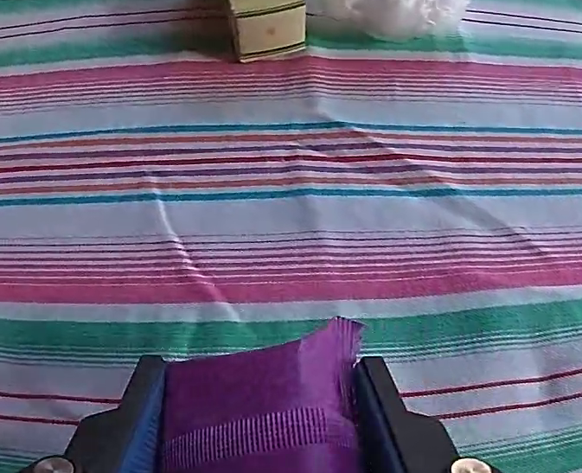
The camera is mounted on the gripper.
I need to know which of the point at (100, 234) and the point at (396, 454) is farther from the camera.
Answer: The point at (100, 234).
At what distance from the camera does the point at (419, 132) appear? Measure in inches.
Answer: Roughly 7.9 inches.
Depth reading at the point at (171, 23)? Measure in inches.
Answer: Roughly 9.0 inches.
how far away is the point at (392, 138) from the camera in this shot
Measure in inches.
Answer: Roughly 7.8 inches.
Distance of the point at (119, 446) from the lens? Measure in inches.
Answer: Roughly 3.3 inches.
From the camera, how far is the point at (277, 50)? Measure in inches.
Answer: Roughly 8.5 inches.
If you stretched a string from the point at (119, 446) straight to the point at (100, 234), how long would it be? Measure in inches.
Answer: Roughly 4.1 inches.
